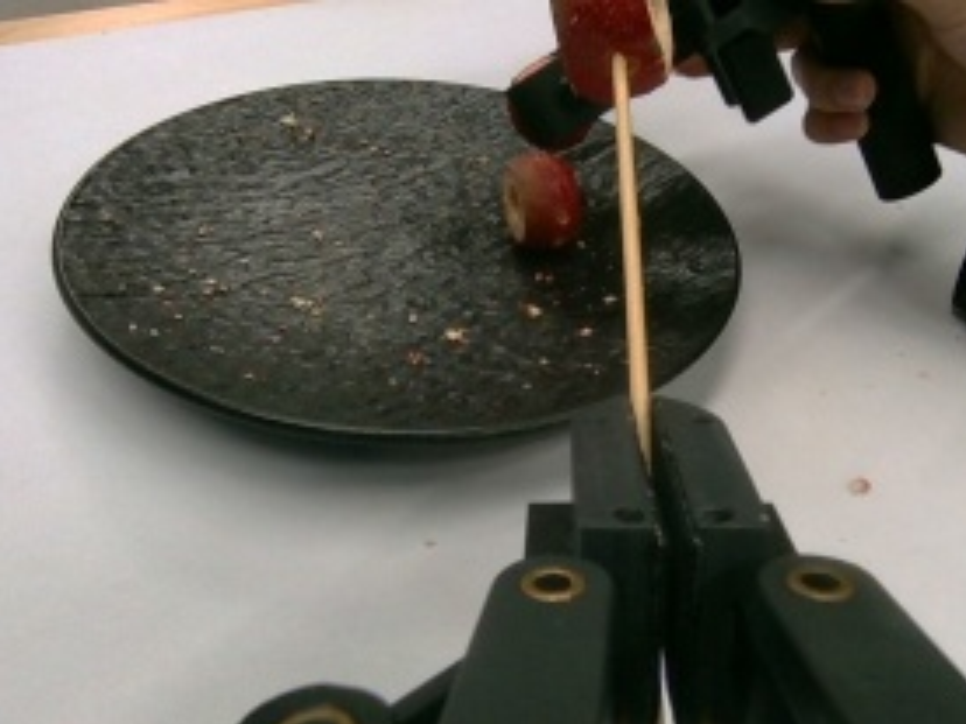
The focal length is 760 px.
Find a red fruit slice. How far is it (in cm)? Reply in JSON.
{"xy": [540, 180], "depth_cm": 24.2}
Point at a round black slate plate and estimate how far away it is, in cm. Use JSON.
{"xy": [292, 271], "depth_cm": 23.5}
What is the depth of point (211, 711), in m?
0.147
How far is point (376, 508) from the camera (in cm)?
18.7
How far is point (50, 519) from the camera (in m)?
0.173
